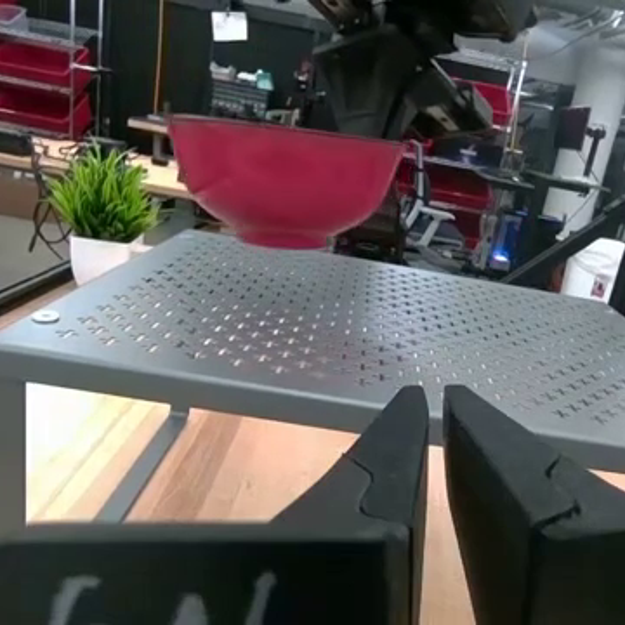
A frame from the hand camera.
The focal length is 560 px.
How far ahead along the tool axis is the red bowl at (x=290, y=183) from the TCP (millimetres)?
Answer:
about 142 mm
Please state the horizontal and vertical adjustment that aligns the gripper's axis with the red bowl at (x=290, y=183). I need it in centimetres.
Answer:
5.1 cm left, 2.8 cm up
